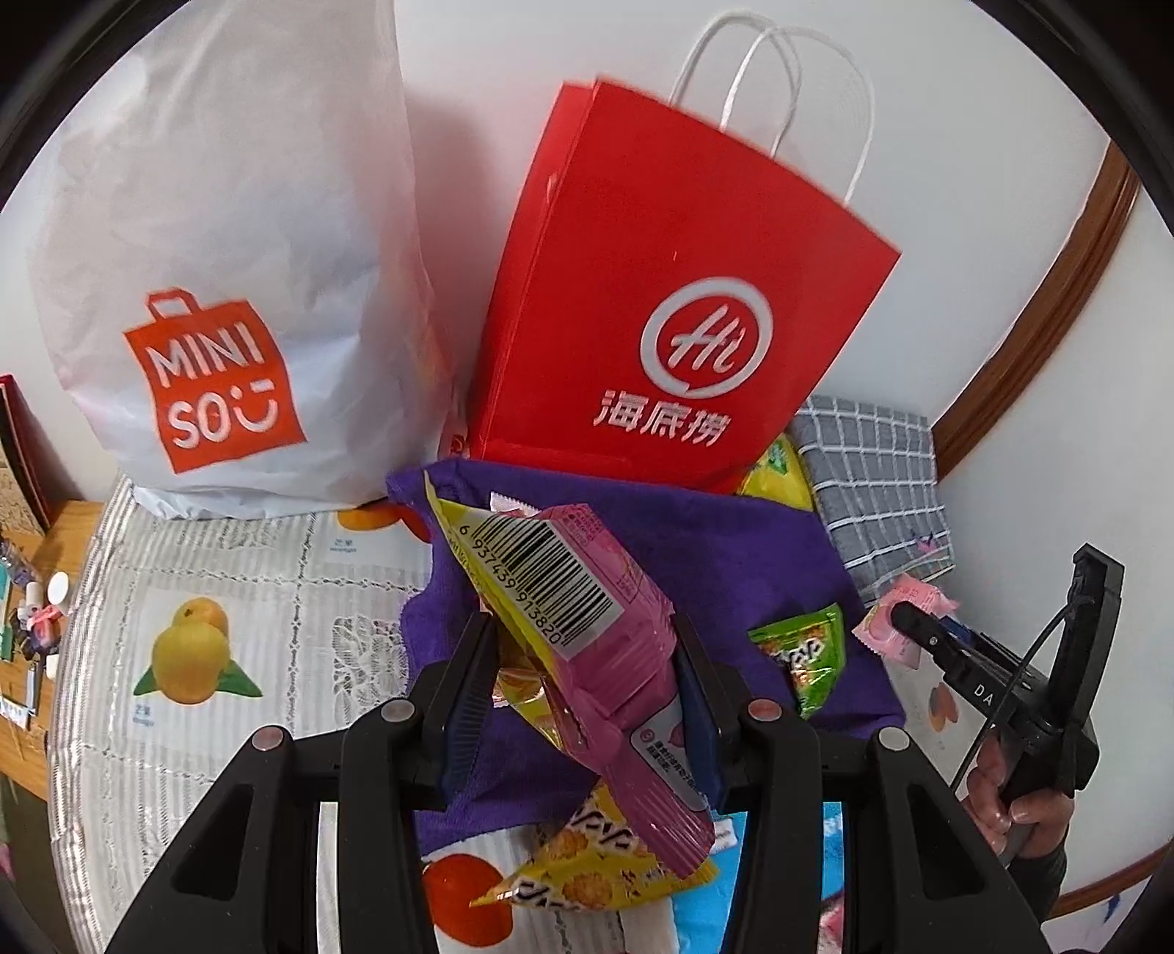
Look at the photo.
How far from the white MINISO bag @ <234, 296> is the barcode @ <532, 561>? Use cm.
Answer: 16.0 centimeters
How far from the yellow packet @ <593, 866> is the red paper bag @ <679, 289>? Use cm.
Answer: 26.6 centimeters
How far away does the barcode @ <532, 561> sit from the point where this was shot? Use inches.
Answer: 3.9 inches
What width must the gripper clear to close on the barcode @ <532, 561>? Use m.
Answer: 0.017 meters
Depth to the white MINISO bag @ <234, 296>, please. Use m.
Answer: 0.124 meters
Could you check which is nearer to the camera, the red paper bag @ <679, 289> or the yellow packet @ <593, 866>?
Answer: the yellow packet
